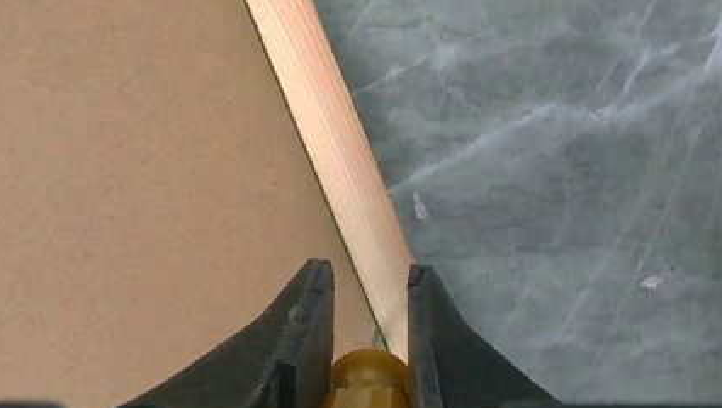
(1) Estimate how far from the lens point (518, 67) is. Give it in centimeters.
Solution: 21.1 centimeters
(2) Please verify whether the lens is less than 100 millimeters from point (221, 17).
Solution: no
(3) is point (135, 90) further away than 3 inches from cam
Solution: yes
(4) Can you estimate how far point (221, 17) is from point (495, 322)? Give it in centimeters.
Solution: 11.8 centimeters
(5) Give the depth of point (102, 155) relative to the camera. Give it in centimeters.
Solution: 20.2 centimeters
